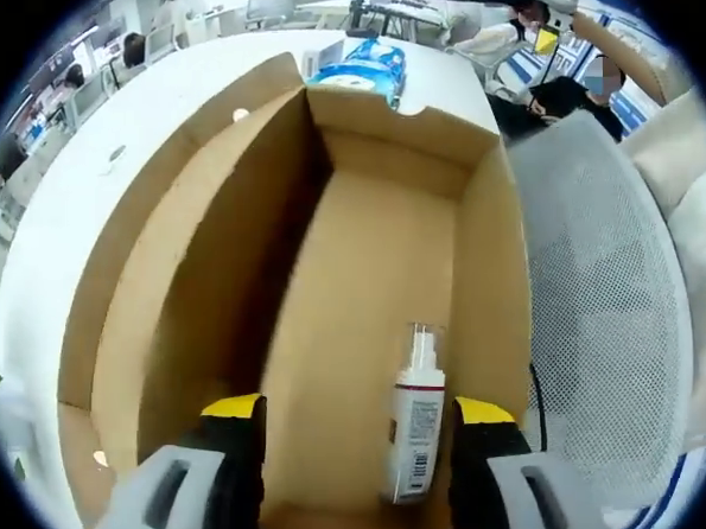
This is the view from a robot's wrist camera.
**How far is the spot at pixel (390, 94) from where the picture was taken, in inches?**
9.1

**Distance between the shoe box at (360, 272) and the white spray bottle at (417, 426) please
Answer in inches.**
4.5

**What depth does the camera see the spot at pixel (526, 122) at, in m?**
0.819

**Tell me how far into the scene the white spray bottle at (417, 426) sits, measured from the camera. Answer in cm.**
11.8

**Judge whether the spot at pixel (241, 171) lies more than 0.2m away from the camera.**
no

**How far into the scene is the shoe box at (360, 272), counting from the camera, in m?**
0.187

